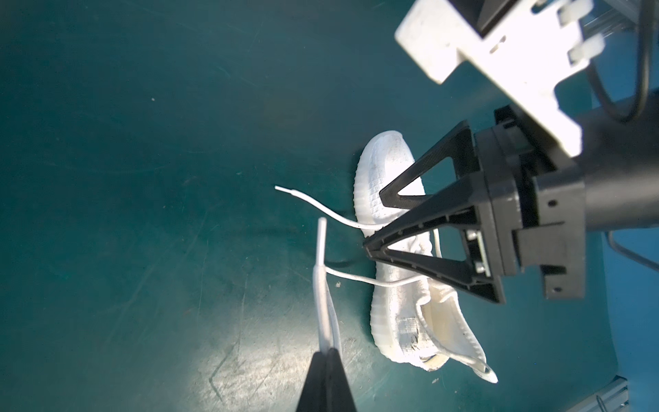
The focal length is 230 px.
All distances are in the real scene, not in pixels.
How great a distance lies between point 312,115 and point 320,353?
8.86 inches

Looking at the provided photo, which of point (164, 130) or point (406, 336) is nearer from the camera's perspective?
point (164, 130)

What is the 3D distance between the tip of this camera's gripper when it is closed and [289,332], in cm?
15.4

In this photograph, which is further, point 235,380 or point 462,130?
point 235,380

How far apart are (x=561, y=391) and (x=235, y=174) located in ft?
2.104

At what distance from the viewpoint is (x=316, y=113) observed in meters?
0.253

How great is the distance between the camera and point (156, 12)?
0.659 feet

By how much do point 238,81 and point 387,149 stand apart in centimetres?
16.2

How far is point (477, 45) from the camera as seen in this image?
0.088 meters

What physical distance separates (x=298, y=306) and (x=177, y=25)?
270mm

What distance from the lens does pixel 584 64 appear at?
9.8 cm

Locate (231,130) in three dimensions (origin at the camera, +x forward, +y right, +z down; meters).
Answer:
(0.220, -0.090, -0.082)

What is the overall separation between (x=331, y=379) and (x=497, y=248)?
4.19 inches

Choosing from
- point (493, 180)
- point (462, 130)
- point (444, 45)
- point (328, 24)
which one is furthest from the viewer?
point (328, 24)

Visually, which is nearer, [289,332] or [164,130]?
[164,130]

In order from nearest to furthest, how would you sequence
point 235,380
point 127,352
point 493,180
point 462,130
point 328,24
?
point 493,180 → point 462,130 → point 127,352 → point 235,380 → point 328,24

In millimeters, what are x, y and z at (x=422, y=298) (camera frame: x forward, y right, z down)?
(213, 90, 66)

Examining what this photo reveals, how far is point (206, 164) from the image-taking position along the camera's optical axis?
0.211 m

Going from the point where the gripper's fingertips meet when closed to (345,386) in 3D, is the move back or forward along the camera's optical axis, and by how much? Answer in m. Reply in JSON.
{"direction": "back", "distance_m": 0.022}

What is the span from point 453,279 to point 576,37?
0.120 metres

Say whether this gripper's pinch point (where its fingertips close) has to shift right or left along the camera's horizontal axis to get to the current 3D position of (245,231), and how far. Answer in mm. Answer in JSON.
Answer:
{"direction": "left", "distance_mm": 76}

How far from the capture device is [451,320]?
8.61 inches

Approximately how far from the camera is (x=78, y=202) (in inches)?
6.96

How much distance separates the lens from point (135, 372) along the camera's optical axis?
0.187 m

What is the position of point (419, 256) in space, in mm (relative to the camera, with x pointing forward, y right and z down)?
(158, 65, 22)

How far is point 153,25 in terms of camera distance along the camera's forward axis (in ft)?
0.656

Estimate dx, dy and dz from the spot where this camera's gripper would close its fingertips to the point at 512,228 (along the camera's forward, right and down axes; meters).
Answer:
(0.019, 0.093, -0.048)
